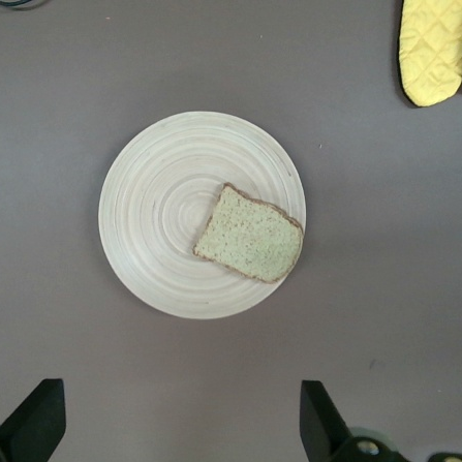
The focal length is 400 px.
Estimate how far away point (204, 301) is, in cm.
62.8
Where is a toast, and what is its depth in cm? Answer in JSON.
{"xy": [250, 235], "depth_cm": 59.5}
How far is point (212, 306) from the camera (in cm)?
63.0
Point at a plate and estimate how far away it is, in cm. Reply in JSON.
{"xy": [153, 228], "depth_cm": 60.9}
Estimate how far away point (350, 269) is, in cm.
65.2
